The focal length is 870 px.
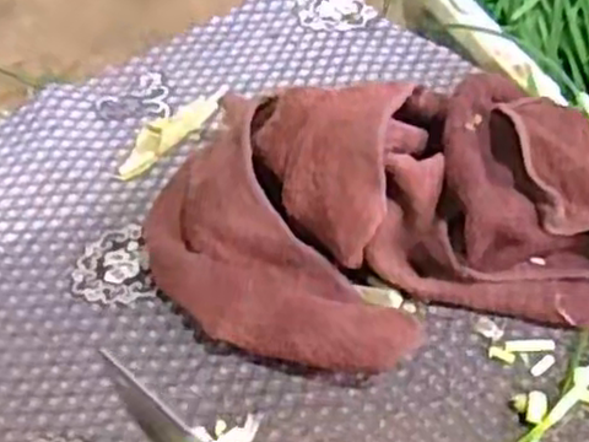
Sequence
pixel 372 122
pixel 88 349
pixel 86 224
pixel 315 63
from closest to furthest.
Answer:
pixel 372 122 → pixel 88 349 → pixel 86 224 → pixel 315 63

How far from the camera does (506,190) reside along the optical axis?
44.3 centimetres

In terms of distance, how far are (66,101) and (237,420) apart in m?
0.279

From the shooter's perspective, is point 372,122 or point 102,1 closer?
point 372,122

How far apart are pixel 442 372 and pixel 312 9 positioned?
1.060 feet

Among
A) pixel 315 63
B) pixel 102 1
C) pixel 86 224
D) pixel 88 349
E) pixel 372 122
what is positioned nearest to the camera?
pixel 372 122

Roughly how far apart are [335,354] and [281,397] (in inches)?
1.59

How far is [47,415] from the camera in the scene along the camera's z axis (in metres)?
0.438

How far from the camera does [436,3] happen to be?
67.9 centimetres

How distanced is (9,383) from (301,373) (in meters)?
0.151

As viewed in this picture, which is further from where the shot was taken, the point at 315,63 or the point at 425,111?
the point at 315,63

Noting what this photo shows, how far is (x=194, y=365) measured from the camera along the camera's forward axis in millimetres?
449

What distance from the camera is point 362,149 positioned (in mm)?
418

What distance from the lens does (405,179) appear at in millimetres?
436

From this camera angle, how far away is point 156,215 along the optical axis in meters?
0.495

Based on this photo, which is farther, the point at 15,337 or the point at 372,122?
the point at 15,337

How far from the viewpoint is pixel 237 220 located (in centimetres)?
45.2

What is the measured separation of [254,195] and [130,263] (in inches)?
3.92

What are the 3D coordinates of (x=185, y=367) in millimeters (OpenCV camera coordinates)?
(-56, 75, 447)

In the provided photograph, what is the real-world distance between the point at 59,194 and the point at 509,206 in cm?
27.5

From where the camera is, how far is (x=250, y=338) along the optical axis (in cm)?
42.9

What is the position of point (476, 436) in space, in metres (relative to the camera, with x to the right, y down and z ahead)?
(0.087, 0.103, 0.409)

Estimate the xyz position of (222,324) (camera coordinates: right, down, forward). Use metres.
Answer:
(-0.036, 0.052, 0.437)
